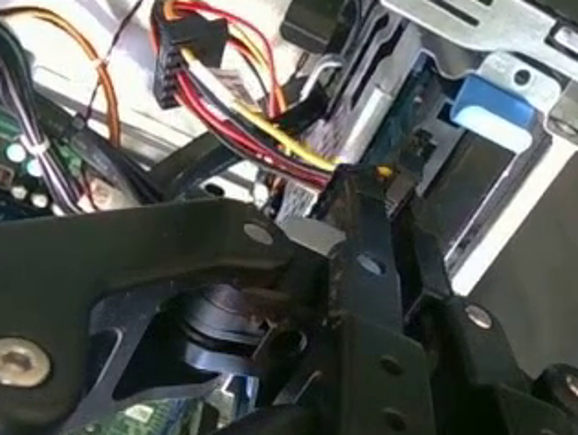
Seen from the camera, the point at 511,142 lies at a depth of 147 mm.
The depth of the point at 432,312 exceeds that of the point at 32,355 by 54 mm.
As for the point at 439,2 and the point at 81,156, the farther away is the point at 81,156.
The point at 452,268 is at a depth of 174 mm.
